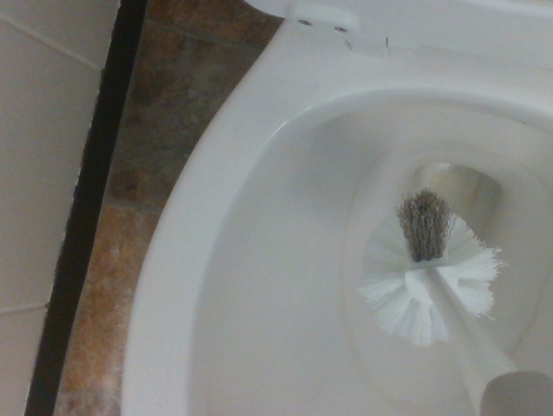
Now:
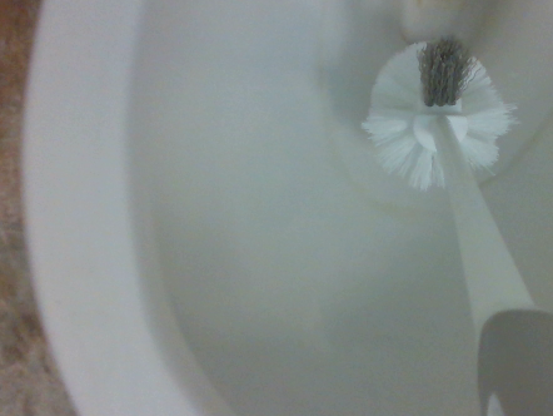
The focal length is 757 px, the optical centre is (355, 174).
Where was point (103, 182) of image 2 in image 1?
out of view
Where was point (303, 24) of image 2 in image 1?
[329, 263]
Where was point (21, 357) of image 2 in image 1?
out of view
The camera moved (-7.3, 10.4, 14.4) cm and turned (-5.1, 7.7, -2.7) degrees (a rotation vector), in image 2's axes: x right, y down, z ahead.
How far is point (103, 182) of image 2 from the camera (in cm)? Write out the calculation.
Match in image 1: out of view, so can't triangulate
Depth: about 29.7 cm
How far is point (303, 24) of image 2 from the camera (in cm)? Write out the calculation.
Match in image 1: (329, 263)
Lens distortion: small
Without the rotation = (329, 263) rotated by (5.1, -7.7, 2.7) degrees = (224, 192)
Shift in y = 192 - 24 = 168 px
Pixels from centre = 192 - 174 = 18 px
Depth = (focal length * move down - pixels from centre * move ahead) / shift = (757 * 10.4 - 18 * 14.4) / 168 = (7872.8 - 259.2) / 168 = 7613.6 / 168 = 45.3 cm
